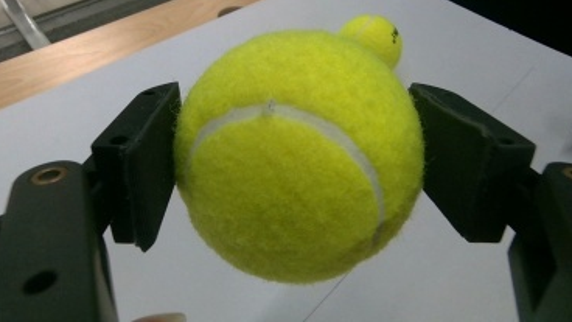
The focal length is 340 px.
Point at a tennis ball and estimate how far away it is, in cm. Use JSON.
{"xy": [297, 147], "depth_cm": 7.5}
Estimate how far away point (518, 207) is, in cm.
7.6
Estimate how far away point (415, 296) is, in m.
0.224
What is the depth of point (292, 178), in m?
0.076
